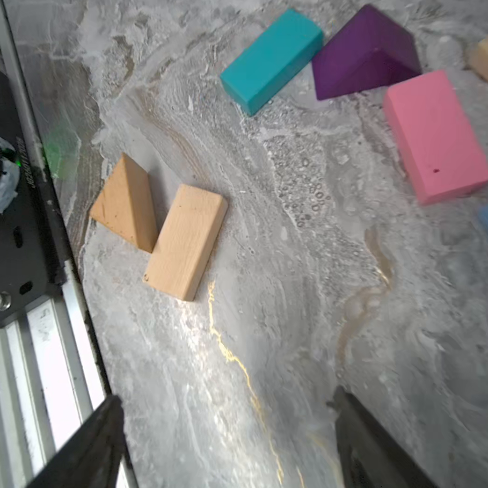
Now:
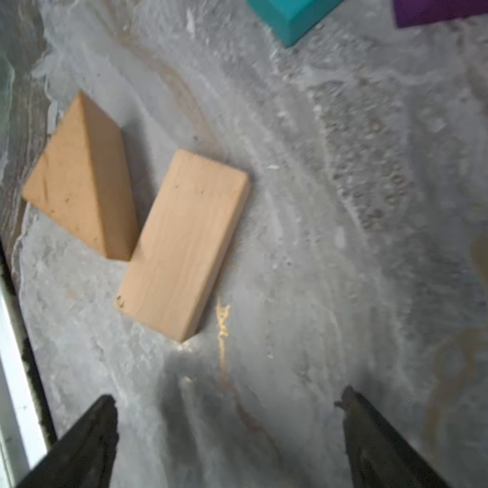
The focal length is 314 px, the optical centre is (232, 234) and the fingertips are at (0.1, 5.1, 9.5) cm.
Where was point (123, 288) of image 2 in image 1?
[148, 269]
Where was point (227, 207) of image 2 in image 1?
[210, 216]
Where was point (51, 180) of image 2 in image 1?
[106, 204]
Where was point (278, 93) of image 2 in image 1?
[245, 145]
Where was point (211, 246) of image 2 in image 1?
[200, 241]
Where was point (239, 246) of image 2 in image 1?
[221, 243]
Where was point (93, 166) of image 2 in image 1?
[131, 196]
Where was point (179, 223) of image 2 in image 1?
[181, 228]
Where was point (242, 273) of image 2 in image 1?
[223, 259]
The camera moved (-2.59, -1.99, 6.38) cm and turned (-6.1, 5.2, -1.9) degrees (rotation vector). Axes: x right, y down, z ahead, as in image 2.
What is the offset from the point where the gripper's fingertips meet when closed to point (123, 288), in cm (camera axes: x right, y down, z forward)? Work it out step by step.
Same point in image 1: (148, 269)
Lens distortion: small
Corrected for the turn = (148, 269) rotated by (6.1, -5.2, 1.9) degrees = (117, 233)
Disparity in y = 233 − 288 = -55 px
Pixels from centre = 233 − 234 = -1 px
Depth = (focal length × move down − pixels from centre × move ahead) ÷ disparity = (314 × (-1.99) − (-1) × 6.38) ÷ (-55) = (-624.86 − (-6.38)) ÷ (-55) = -618.48 ÷ (-55) = 11.2 cm
Right of the camera = (x − centre x) × depth ÷ focal length = (123 − 232) × 11.2 ÷ 314 = -3.9 cm
Down from the camera = (y − centre y) × depth ÷ focal length = (288 − 234) × 11.2 ÷ 314 = 1.9 cm
Offset = (right, down, depth) − fingertips = (-3.9, 1.9, 11.2) − (0.1, 5.1, 9.5) = (-4.0, -3.2, 1.7) cm
Would the fingertips close on that exact spot? no
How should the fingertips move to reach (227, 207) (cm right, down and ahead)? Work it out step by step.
Same point in image 1: (210, 216)
Lens distortion: small
Corrected for the turn = (210, 216) rotated by (6.1, -5.2, 1.9) degrees = (182, 181)
Disparity in x = 182 − 227 = -45 px
Pixels from centre = 182 − 232 = -50 px
Depth = (focal length × move right − pixels from centre × move ahead) ÷ disparity = (314 × (-2.59) − (-50) × 6.38) ÷ (-45) = (-813.26 − (-319)) ÷ (-45) = -494.26 ÷ (-45) = 11.0 cm
Right of the camera = (x − centre x) × depth ÷ focal length = (227 − 232) × 11.0 ÷ 314 = -0.2 cm
Down from the camera = (y − centre y) × depth ÷ focal length = (207 − 234) × 11.0 ÷ 314 = -0.9 cm
Offset = (right, down, depth) − fingertips = (-0.2, -0.9, 11.0) − (0.1, 5.1, 9.5) = (-0.3, -6.0, 1.5) cm
Would the fingertips close on that exact spot? no
